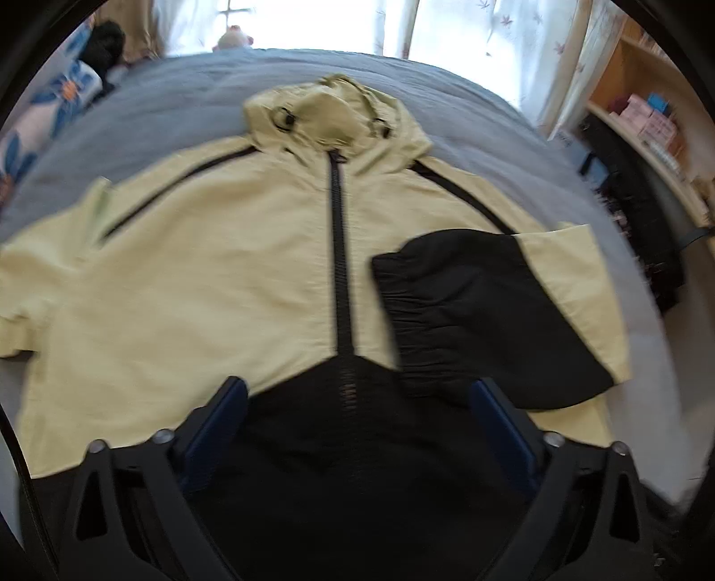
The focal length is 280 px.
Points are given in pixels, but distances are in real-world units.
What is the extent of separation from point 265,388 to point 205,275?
98 millimetres

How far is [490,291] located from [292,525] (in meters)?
0.224

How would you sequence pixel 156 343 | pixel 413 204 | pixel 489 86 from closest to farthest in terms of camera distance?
1. pixel 156 343
2. pixel 413 204
3. pixel 489 86

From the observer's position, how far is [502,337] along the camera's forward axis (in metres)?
0.191

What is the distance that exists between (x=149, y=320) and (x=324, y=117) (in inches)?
11.98

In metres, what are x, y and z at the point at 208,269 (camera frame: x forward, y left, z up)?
(0.186, 0.112, 0.025)

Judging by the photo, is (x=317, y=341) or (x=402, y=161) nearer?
(x=317, y=341)

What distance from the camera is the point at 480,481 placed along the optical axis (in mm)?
134

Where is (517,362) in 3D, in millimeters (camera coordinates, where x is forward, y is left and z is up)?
(183, -125, -46)

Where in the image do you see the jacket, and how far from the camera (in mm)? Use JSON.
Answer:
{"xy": [214, 267], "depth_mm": 189}

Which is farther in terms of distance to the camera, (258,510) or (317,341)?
(317,341)

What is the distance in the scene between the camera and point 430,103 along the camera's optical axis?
47.1 cm

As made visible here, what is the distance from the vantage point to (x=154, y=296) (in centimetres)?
16.3

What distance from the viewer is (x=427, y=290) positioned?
19.9 cm

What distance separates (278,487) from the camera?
0.120m

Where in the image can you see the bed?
(156, 103)

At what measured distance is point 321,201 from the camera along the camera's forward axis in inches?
9.83

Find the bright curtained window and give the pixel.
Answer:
[312,22]

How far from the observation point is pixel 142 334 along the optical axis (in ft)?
0.480

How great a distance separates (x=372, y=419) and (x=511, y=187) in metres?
0.398
